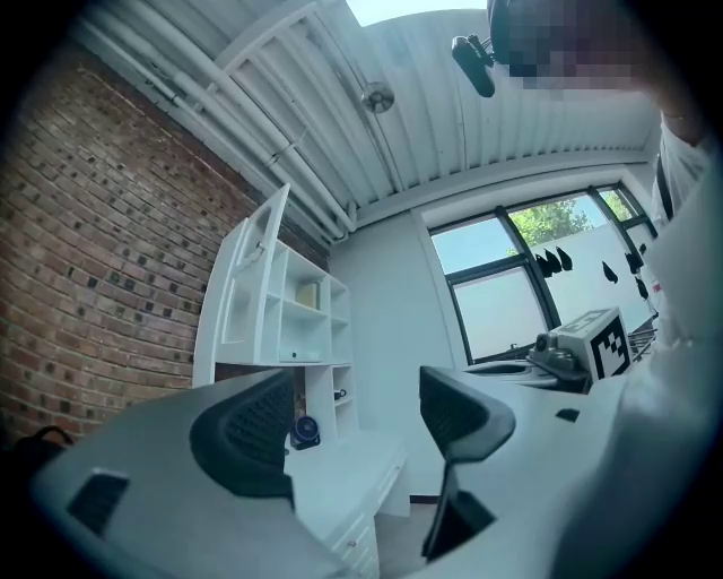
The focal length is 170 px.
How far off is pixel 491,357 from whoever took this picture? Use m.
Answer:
Looks like 1.28 m.
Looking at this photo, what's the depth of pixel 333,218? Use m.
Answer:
Depth: 1.88 m.
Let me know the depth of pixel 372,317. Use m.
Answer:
The depth is 1.62 m.
